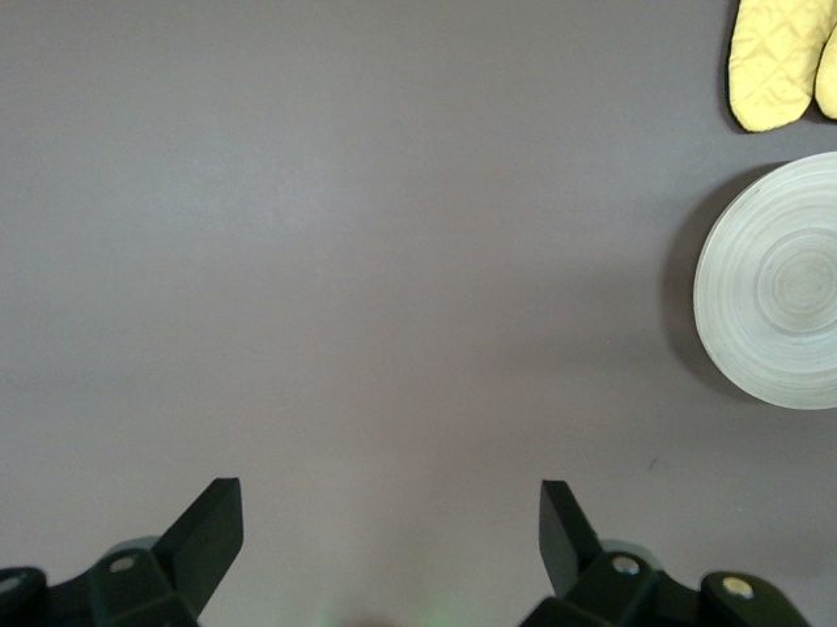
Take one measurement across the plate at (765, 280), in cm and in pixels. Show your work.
True size: about 26.2 cm
Edge pixels: (765, 176), (765, 400)
Apparent size = 400 - 176 = 224 px
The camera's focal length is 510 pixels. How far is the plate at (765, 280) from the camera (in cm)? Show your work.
Depth = focal length * true size / apparent size = 510 * 26.2 / 224 = 59.7 cm
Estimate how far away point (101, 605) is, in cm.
9.2
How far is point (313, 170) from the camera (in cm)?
59.5
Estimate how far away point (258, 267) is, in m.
0.62
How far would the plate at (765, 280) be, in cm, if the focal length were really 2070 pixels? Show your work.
Depth = focal length * true size / apparent size = 2070 * 26.2 / 224 = 242.1 cm
